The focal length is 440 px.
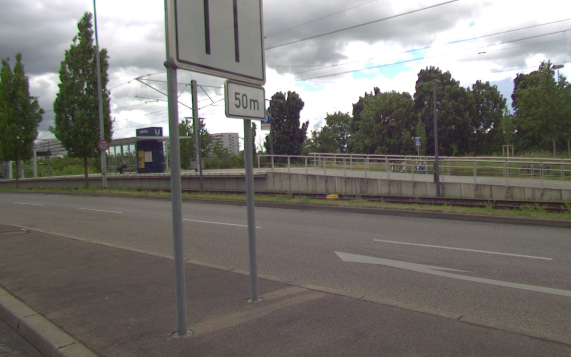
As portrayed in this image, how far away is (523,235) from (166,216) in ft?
31.5

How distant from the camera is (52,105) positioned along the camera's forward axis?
26536mm

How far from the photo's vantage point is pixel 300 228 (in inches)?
387

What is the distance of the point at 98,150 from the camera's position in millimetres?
27136

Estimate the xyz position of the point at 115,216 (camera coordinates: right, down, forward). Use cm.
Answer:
(-505, 108, 1372)

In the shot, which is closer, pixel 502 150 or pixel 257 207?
pixel 257 207

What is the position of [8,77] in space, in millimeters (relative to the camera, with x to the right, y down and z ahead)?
(-20026, -7172, 33603)

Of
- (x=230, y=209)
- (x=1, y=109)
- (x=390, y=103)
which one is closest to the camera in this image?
(x=230, y=209)

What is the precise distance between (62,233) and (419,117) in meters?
32.9

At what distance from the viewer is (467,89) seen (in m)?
46.2

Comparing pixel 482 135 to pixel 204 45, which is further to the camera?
pixel 482 135

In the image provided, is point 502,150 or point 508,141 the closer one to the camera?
point 508,141

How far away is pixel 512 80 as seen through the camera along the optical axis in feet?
138

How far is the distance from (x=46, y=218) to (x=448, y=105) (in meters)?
36.3

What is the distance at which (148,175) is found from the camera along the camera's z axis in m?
32.4

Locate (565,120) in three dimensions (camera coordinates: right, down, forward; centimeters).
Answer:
(1863, -369, 2727)

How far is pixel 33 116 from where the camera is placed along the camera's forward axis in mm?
34870

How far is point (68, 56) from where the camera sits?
89.3 ft

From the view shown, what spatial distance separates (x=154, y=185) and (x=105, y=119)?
646cm

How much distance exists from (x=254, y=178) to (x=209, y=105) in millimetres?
10628

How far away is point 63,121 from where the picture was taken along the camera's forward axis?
26162 mm

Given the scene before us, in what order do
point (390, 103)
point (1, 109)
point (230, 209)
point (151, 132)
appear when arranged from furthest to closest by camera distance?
1. point (390, 103)
2. point (1, 109)
3. point (151, 132)
4. point (230, 209)

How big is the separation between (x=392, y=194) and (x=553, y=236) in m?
11.3
